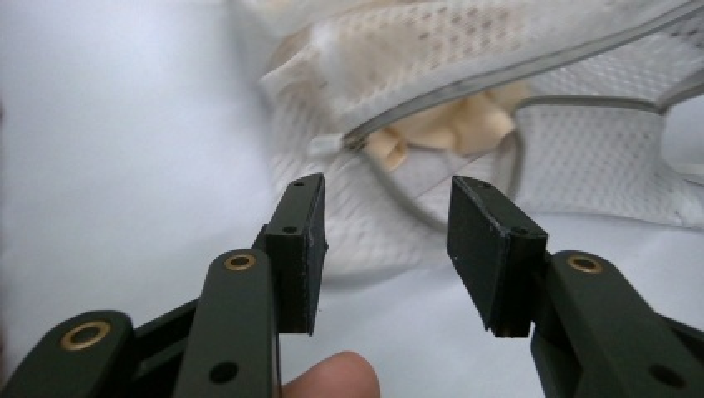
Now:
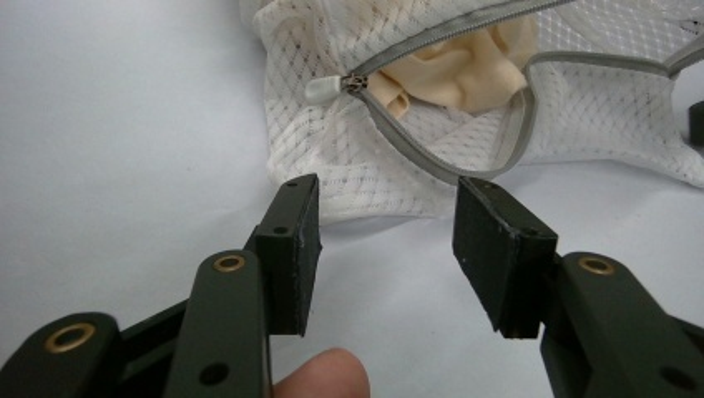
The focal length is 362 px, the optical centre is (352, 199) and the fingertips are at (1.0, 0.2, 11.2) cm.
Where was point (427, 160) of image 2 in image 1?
[422, 211]
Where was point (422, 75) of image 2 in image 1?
[419, 123]
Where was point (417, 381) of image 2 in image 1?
out of view
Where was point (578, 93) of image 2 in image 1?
[567, 136]
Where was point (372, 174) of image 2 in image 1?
[371, 229]
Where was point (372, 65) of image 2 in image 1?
[370, 127]
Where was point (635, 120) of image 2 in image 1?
[626, 160]
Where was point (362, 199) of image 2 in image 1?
[361, 254]
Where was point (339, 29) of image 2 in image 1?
[339, 93]
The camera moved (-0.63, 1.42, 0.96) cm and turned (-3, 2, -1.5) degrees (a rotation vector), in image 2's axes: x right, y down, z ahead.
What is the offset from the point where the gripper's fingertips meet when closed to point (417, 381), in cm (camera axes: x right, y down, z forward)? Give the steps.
Match in image 1: out of view, so can't triangulate
Depth by eye ≈ 11.0 cm
Right of the camera = (x - centre x) * depth / focal length = (417 - 352) * 11.0 / 362 = 2.0 cm
Down from the camera = (y - centre y) * depth / focal length = (381 - 199) * 11.0 / 362 = 5.5 cm
From the fingertips = (right, down, depth) - fingertips = (2.0, 5.5, 11.0) - (1.0, 0.2, 11.2) = (1.0, 5.3, -0.2) cm
If I closed now, would that point be between the fingertips? no
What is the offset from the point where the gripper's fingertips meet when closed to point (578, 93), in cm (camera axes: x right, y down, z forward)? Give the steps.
Match in image 1: (567, 136)
Lens distortion: small
With the camera's turn undone = (567, 136) rotated by (3, -2, 1.5) degrees = (554, 123)
Shift in y = 123 - 93 = 30 px
Pixels from centre = 123 - 199 = -76 px
Depth = (focal length * move down - pixels from centre * move ahead) / shift = (362 * 1.42 - (-76) * 0.96) / 30 = (514.04 - (-72.96)) / 30 = 587 / 30 = 19.6 cm
Right of the camera ≈ 12.4 cm
Down from the camera ≈ -5.8 cm
From the fingertips = (right, down, depth) - fingertips = (12.4, -5.8, 19.6) - (1.0, 0.2, 11.2) = (11.4, -6.0, 8.4) cm
If I closed now, would that point be between the fingertips? no
